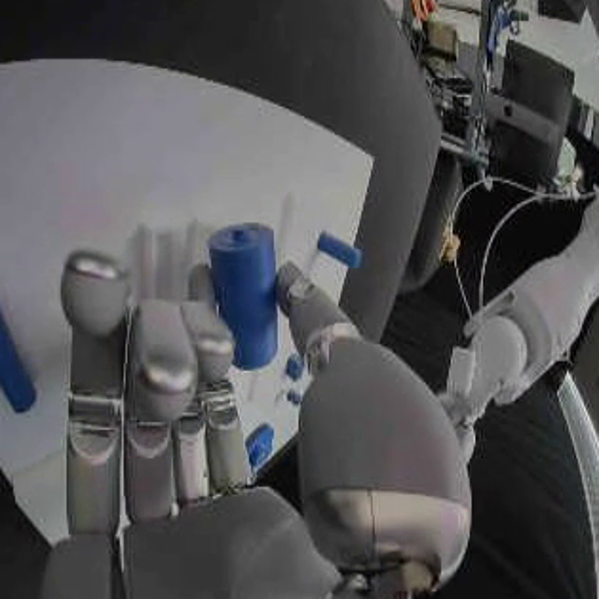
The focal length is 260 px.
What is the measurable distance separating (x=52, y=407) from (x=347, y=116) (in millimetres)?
304

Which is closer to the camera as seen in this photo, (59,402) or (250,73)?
(59,402)

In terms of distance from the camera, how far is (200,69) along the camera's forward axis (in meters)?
0.113

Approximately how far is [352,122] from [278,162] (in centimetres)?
12.2

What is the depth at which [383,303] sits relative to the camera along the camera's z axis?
616 mm

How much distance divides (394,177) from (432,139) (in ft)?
0.827

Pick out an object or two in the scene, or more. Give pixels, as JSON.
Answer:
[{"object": "smooth blue cylinder", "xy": [242, 291]}]

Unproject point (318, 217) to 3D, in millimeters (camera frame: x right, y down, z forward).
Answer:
(19, -62, 240)

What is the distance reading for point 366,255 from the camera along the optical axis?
0.400m

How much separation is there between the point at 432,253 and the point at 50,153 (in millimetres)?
1597

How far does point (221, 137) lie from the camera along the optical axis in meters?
0.134

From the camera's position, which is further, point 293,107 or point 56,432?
point 293,107

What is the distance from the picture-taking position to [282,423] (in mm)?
364

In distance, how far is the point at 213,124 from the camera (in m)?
0.128

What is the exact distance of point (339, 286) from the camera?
34.6 cm

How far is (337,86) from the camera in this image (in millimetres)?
210

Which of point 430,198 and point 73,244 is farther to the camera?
point 430,198

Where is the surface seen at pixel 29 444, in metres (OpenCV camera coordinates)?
(-0.153, 0.063, 0.081)
